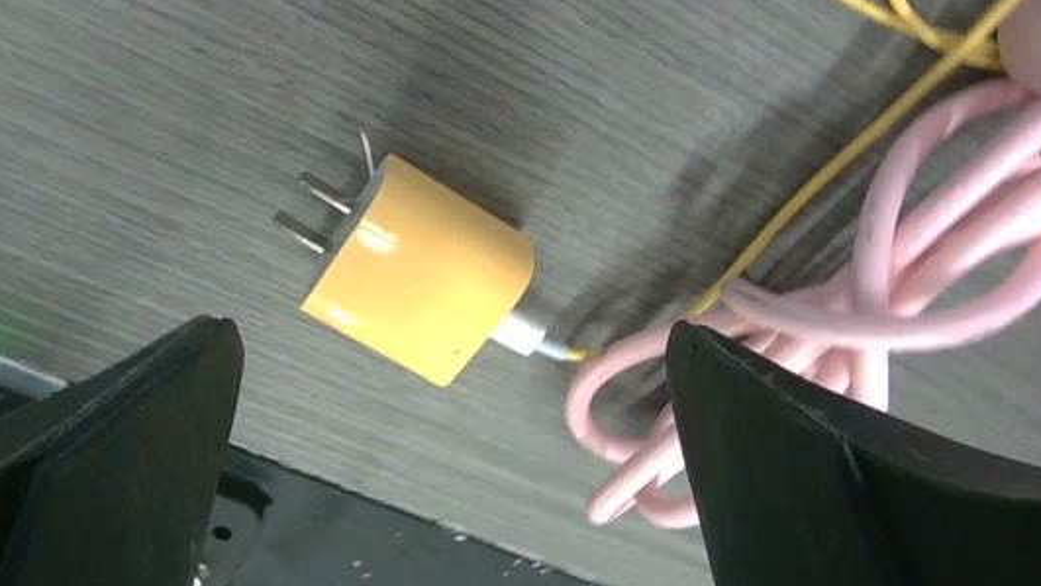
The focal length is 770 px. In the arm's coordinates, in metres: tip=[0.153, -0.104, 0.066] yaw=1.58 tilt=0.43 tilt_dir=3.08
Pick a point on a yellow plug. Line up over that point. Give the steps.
Yellow plug: pixel (418, 267)
Going straight down, the gripper lands at: (448, 275)
Gap right in the picture ≈ -0.007 m
Gap up in the picture ≈ 0.002 m
Picture right, in the arm's axes = (cos(yaw), sin(yaw)) = (cos(1.58), sin(1.58)) = (-0.009, 1.000)
Picture up, in the arm's axes = (-sin(yaw), cos(yaw)) = (-1.000, -0.009)
Move = gap right * picture right + gap up * picture up = -0.007 * (-0.009, 1.000) + 0.002 * (-1.000, -0.009) = (-0.002, -0.007) m
Target = tip + move = (0.153, -0.104) + (-0.002, -0.007) = (0.151, -0.111) m
Length of the move = sqrt((-0.002)^2 + (-0.007)^2) = 0.007 m
Lined up to begin with (within 0.02 m)? 0.007 < 0.02, so yes
